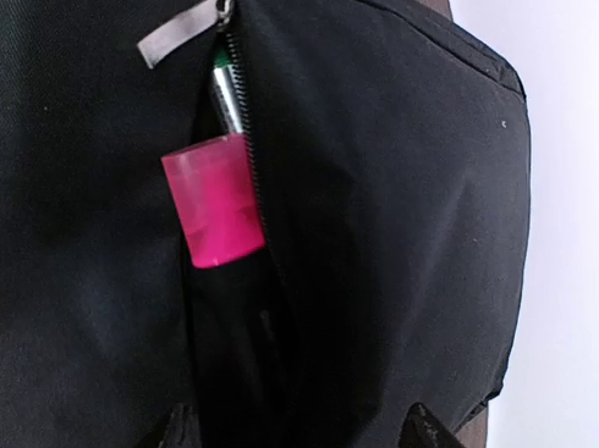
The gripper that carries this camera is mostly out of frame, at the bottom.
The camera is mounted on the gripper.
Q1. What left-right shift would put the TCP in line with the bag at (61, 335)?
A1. 69 mm left

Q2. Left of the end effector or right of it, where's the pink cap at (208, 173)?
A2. left

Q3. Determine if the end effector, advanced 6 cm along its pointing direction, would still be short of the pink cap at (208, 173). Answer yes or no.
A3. no

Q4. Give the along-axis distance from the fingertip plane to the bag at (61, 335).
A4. 18 mm

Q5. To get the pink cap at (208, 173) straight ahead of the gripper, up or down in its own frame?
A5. up

